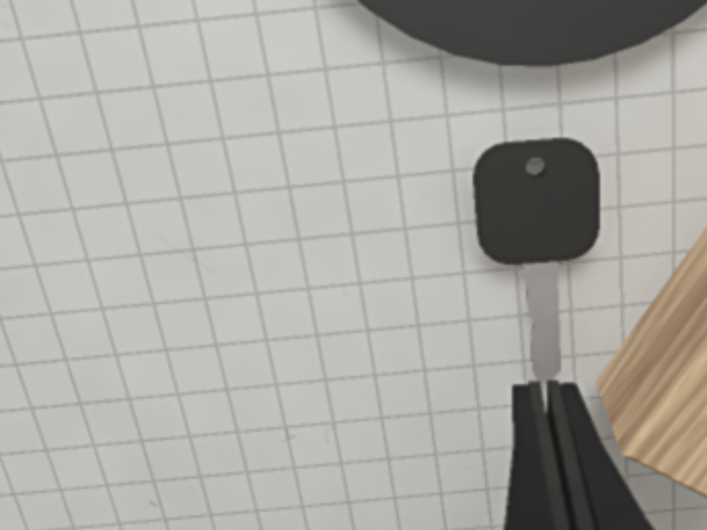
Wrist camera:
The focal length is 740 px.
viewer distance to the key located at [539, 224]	143 millimeters
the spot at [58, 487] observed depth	183 millimeters
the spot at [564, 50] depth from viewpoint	130 millimeters
